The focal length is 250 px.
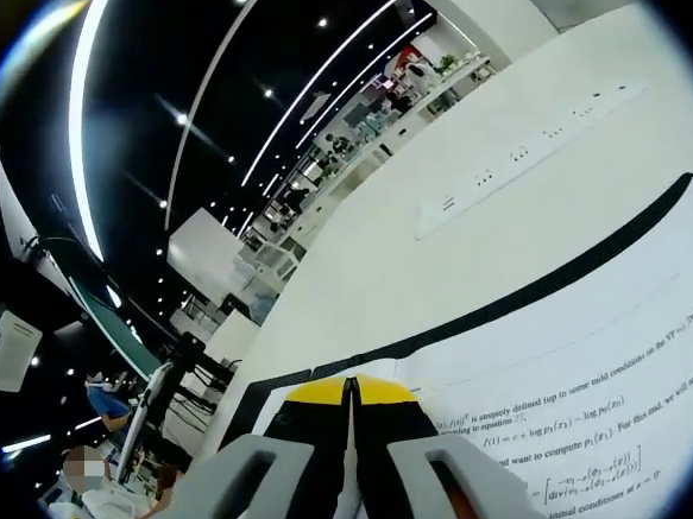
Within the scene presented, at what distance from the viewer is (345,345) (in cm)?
20.0

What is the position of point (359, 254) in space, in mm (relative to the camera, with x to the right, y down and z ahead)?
(17, -6, 333)

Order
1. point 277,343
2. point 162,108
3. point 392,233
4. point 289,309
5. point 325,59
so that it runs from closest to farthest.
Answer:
point 392,233 → point 277,343 → point 289,309 → point 162,108 → point 325,59

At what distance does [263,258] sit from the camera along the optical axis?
10.712 feet

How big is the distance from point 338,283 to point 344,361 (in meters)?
0.15

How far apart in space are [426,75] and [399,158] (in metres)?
3.75

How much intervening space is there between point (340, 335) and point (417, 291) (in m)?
0.09

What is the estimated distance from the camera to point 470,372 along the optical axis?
84 mm

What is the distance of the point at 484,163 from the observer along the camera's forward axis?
0.22m

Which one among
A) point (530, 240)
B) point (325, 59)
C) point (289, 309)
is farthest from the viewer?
point (325, 59)

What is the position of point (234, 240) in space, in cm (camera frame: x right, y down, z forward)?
(-212.3, -37.6, 445.6)

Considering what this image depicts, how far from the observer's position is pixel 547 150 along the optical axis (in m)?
0.14

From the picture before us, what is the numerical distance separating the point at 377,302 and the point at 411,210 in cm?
13.7

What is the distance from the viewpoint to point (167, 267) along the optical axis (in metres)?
4.31

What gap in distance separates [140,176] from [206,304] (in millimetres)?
2839

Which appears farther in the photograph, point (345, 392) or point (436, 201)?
point (436, 201)

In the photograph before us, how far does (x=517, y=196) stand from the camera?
0.14 meters

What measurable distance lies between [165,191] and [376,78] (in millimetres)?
4228

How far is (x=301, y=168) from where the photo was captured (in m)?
5.50

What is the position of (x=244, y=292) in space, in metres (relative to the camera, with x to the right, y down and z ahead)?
(-1.731, 0.553, 3.993)

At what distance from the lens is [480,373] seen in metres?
0.08

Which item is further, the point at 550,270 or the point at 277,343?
the point at 277,343

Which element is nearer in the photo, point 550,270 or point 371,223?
point 550,270
